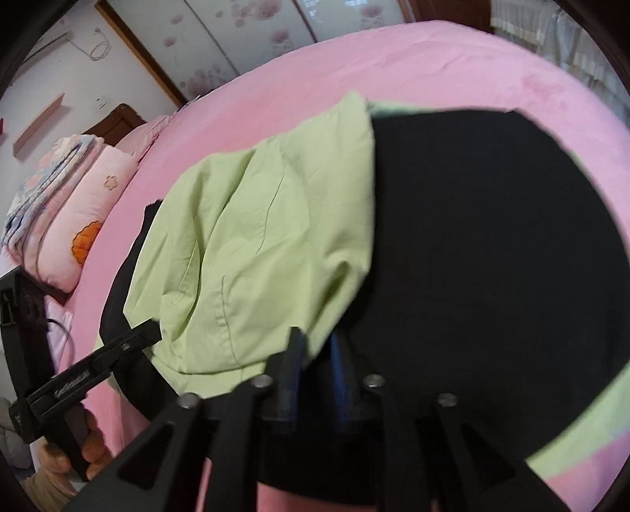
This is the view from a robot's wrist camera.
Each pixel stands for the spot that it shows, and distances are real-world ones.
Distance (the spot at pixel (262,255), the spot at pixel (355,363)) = 3.2 inches.
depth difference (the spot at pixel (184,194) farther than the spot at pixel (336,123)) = 1.7 inches.
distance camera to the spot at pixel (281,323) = 4.7 inches.
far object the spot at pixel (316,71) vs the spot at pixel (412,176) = The spot at pixel (316,71).
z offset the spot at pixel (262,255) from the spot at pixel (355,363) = 2.0 inches.
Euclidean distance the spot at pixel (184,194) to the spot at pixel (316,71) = 20.0 inches.
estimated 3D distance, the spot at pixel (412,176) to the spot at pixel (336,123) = 2.8 inches.
